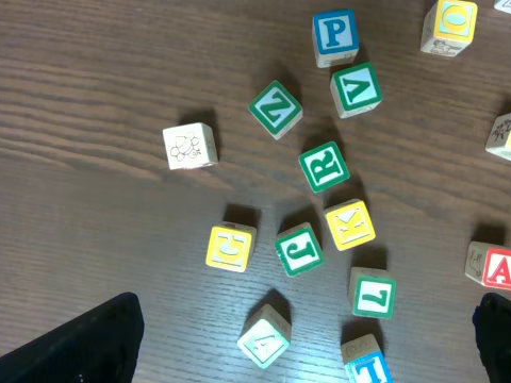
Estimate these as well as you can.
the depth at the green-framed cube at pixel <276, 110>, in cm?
25.2
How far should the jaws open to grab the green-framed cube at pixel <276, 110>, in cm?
3.3
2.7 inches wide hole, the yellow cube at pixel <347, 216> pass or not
Yes.
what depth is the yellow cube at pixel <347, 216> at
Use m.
0.256
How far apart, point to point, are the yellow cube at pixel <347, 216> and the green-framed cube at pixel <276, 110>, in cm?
9.4
